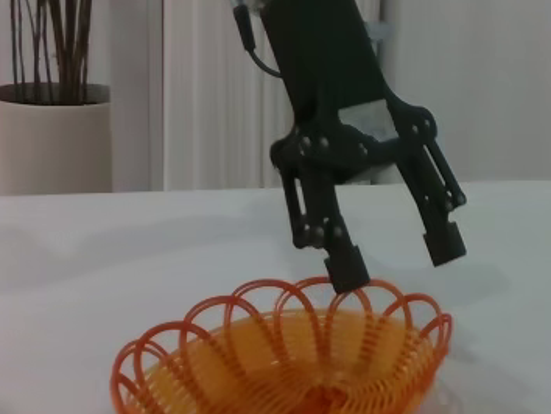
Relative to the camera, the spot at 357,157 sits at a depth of 40.3cm.
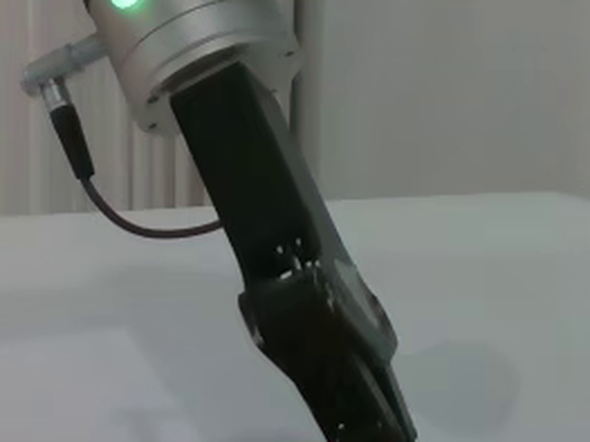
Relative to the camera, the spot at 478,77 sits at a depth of 110.8cm.
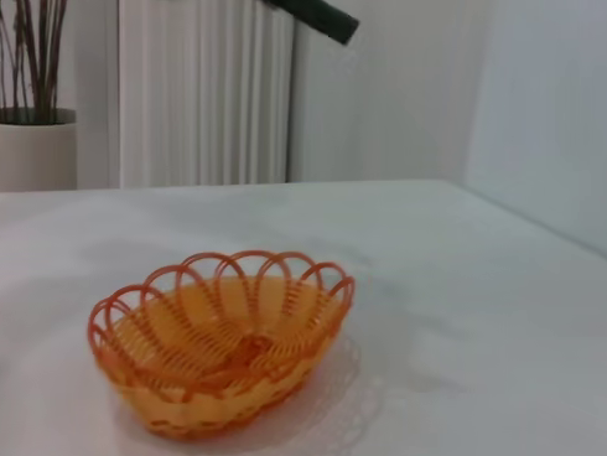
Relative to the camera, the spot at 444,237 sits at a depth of 69.2cm.
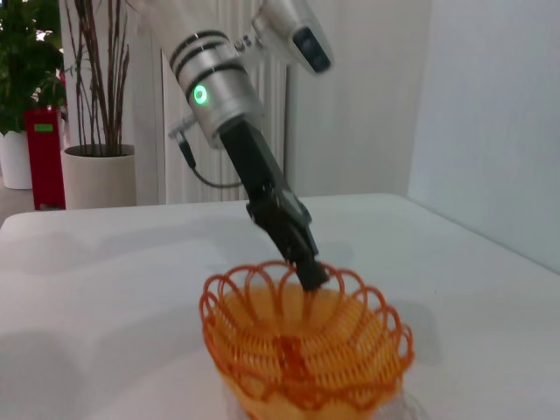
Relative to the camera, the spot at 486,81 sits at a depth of 69.2cm.
